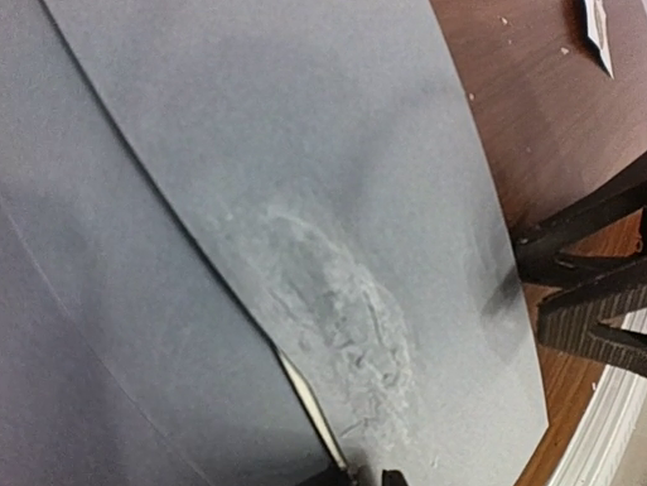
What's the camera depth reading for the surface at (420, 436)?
~10.4 centimetres

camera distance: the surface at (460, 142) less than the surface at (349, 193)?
no

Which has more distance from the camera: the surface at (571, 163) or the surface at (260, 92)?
the surface at (571, 163)

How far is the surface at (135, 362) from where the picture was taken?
~6.4 centimetres

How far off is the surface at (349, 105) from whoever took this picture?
~9.0 centimetres

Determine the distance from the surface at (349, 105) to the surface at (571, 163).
~13.2 centimetres

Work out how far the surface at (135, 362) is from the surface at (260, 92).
~5.3 centimetres

